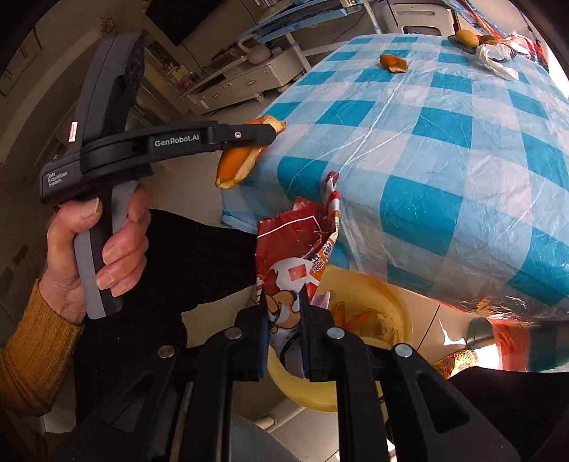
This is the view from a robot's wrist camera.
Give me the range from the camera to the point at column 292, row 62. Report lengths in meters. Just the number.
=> 1.160
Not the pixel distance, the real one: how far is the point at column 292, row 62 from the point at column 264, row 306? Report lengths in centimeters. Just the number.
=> 165.1
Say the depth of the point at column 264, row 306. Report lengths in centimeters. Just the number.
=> 9.9
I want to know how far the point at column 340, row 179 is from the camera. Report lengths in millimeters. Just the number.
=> 158
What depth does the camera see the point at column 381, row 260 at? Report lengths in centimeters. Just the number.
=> 19.8
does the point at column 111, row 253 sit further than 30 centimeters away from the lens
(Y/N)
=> N.
